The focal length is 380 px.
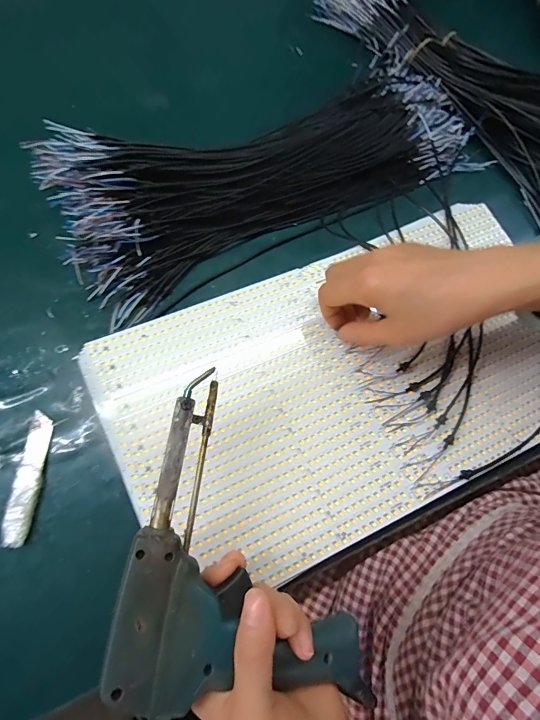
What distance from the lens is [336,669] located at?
22.9 centimetres

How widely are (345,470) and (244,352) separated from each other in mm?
132

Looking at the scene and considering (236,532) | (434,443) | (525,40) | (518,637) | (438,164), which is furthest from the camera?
(525,40)

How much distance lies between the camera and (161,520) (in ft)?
0.744

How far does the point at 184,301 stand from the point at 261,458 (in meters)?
0.171

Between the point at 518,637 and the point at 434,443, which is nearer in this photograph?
the point at 518,637

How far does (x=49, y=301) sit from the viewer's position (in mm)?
364

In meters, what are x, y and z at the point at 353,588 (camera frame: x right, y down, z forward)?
(0.085, 0.233, 0.382)

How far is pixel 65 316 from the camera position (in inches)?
14.20

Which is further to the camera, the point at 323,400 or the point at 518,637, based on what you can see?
the point at 323,400

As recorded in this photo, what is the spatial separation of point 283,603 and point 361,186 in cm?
40.4

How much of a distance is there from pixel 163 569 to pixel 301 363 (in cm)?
19.0

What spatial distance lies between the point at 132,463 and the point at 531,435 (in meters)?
0.344

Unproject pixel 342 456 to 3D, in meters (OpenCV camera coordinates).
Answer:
(0.061, 0.081, 0.314)

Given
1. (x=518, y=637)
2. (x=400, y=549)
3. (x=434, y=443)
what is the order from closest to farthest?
1. (x=518, y=637)
2. (x=434, y=443)
3. (x=400, y=549)

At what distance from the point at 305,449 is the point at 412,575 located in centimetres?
18.1

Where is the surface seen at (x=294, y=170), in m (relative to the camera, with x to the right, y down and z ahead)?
(0.026, -0.198, 0.392)

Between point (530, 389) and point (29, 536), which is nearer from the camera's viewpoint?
point (29, 536)

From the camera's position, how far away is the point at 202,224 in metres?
0.380

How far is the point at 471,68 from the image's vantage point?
1.477 feet

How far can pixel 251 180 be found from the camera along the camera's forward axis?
0.383m

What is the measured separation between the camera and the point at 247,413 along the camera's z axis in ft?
1.046

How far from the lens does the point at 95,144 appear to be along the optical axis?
1.129ft
